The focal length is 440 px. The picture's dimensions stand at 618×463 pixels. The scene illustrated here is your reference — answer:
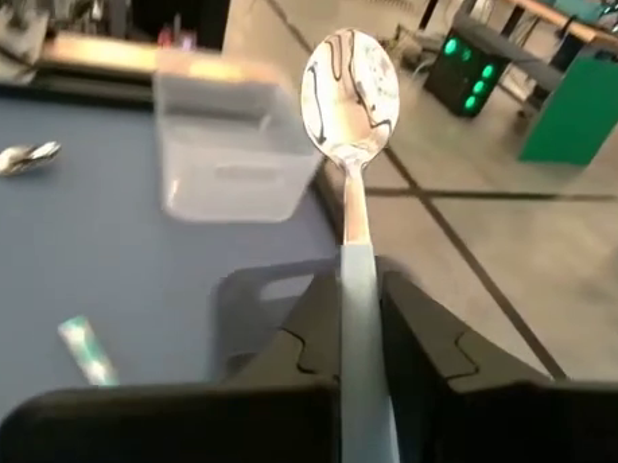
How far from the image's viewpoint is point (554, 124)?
283.8 centimetres

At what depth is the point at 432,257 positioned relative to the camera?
6.085 ft

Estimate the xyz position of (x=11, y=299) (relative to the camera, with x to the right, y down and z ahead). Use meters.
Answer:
(-0.201, 0.046, 0.296)

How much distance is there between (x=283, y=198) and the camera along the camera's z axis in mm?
411

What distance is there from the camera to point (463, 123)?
313.7cm

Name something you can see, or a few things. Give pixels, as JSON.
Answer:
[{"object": "silver spoon", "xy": [352, 93]}]

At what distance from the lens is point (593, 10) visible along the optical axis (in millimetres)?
2659

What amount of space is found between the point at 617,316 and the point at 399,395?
229.5 cm

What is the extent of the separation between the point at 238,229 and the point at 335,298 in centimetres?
32.7

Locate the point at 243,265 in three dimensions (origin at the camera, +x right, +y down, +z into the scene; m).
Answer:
(-0.056, 0.029, 0.378)

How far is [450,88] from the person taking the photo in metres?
3.191

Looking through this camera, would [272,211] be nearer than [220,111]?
Yes

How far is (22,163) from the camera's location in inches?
14.97

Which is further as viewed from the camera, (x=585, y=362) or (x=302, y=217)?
(x=585, y=362)

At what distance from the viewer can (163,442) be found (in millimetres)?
37

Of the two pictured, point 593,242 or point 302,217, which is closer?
point 302,217

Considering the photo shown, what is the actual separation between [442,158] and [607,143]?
2114mm

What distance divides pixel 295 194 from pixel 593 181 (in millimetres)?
3302
